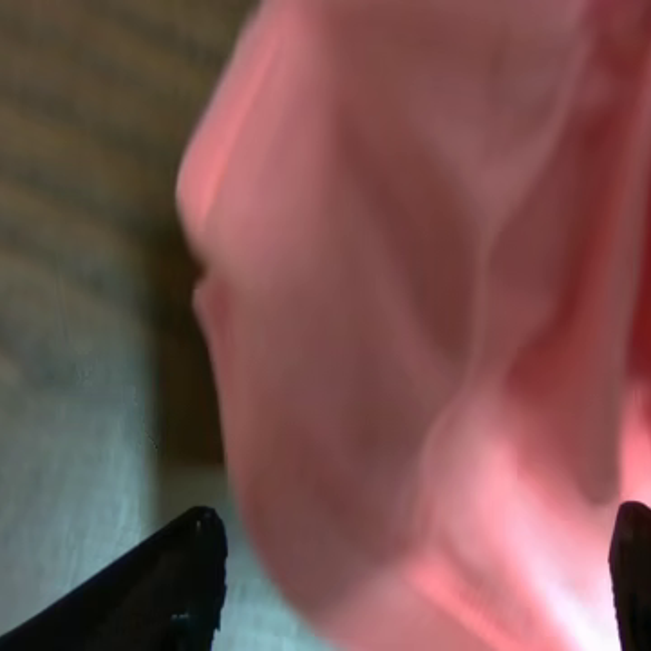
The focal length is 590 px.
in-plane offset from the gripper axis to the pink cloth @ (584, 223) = Right 3.7 cm and up 3.8 cm.
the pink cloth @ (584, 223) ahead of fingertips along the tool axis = 4.7 cm.
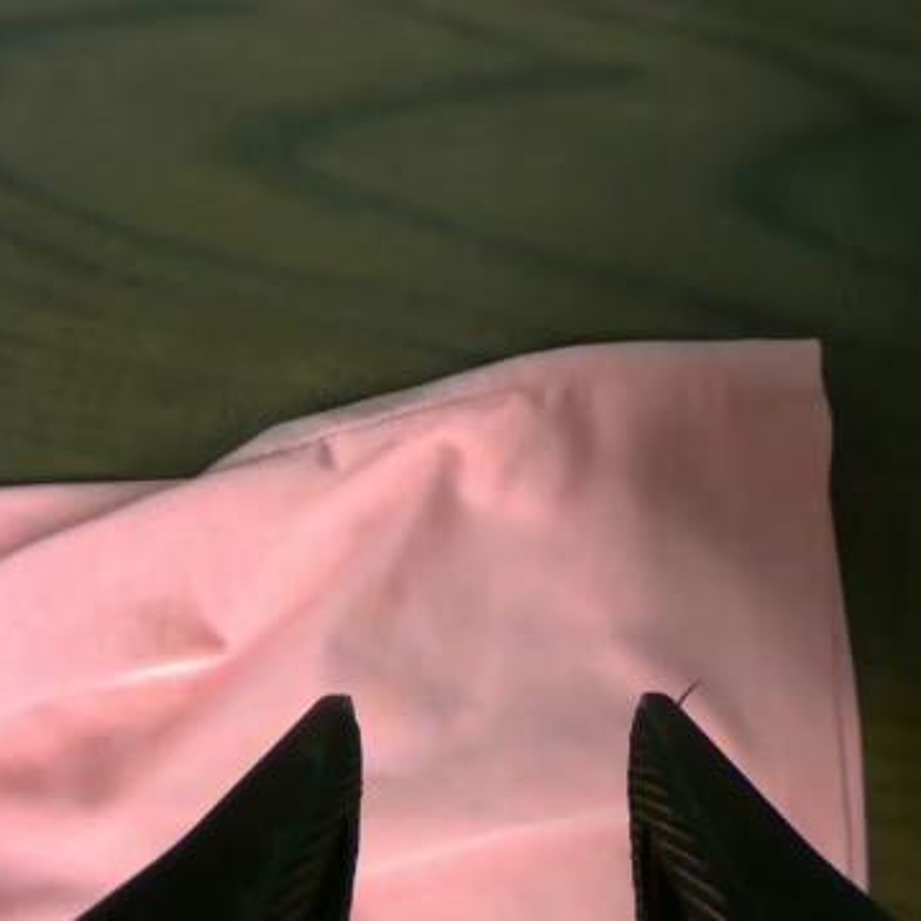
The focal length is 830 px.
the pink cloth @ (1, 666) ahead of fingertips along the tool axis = 8.0 cm.
